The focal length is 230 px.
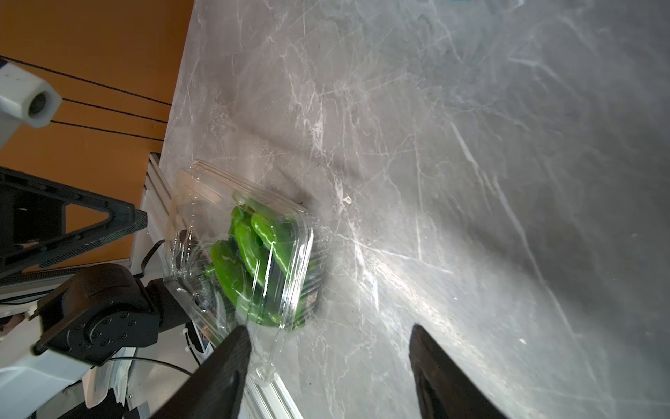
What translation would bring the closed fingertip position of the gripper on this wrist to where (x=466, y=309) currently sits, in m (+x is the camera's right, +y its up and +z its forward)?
(0.087, -0.011, 0.053)

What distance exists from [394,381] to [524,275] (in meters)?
0.115

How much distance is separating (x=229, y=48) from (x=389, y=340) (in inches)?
14.14

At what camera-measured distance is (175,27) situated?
1.285 feet

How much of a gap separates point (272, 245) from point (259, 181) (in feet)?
0.330

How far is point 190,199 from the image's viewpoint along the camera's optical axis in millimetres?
374

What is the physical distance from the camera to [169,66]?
419 mm

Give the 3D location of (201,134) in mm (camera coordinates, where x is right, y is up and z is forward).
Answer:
(-190, 99, 353)

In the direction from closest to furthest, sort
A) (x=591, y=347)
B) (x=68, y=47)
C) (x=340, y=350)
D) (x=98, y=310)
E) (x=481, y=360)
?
(x=591, y=347) < (x=481, y=360) < (x=340, y=350) < (x=98, y=310) < (x=68, y=47)

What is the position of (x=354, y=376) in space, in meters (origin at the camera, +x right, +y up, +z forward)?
(0.023, -0.135, 0.197)

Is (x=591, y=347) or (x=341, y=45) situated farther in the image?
(x=341, y=45)

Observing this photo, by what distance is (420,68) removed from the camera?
0.163 meters

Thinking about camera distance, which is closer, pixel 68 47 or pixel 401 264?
pixel 401 264

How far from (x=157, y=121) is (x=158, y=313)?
0.349m

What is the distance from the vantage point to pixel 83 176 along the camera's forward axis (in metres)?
0.429

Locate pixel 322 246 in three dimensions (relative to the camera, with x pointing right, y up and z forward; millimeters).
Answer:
(-5, -36, 216)

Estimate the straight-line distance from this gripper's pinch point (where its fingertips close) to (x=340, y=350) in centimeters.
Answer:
13.0

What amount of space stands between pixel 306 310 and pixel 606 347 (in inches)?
7.41

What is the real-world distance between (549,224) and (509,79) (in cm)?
7.8

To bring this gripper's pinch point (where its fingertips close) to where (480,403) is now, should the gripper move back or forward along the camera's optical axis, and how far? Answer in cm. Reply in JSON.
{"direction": "back", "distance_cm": 3.6}

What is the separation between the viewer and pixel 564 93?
0.121 m

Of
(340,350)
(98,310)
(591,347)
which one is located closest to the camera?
(591,347)

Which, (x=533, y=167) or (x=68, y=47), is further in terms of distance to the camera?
(x=68, y=47)

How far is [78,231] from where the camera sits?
154 millimetres

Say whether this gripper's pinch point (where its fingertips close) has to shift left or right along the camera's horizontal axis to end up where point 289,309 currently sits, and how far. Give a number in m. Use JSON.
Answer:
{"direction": "left", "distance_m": 0.033}

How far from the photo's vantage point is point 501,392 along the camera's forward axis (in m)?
0.138

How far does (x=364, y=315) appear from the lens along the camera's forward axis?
191mm
